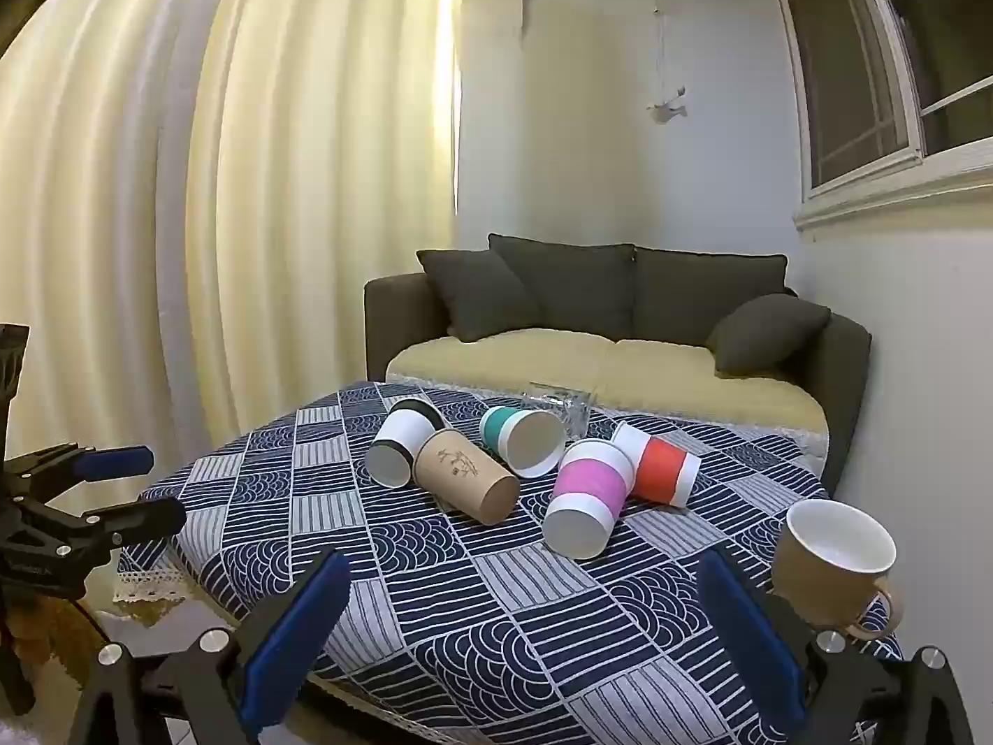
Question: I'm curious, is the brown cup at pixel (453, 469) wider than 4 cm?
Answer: Yes.

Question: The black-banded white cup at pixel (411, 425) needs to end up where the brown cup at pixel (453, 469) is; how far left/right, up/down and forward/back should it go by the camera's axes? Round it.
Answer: Right by 6 cm / down by 4 cm / back by 7 cm.

